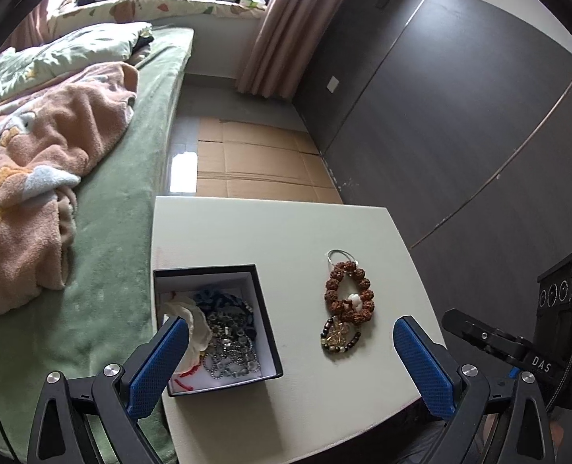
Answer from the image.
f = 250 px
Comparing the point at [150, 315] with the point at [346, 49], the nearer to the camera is the point at [150, 315].
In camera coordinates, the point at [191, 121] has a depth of 114.4 cm.
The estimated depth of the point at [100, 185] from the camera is 27.9 cm.
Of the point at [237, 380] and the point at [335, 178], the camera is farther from the point at [335, 178].
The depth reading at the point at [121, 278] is 23.1 cm.
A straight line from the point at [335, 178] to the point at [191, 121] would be 82.5 cm long.
